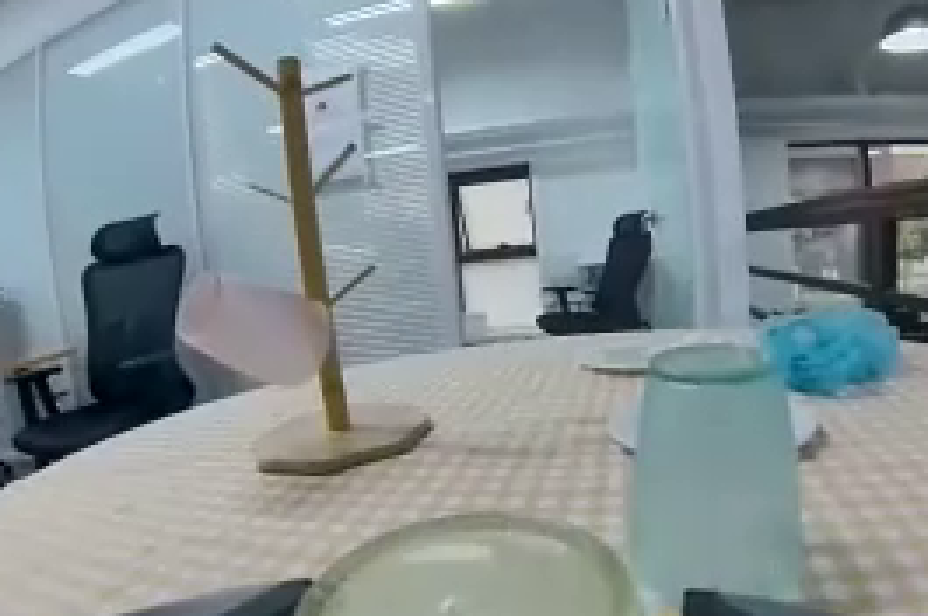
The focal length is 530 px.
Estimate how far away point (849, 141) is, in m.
4.458
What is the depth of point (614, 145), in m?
4.670
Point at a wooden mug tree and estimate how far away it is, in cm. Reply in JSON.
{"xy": [344, 439], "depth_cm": 42.1}
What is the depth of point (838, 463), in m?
0.288
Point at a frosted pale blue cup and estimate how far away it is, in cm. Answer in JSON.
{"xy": [716, 456], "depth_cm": 18.4}
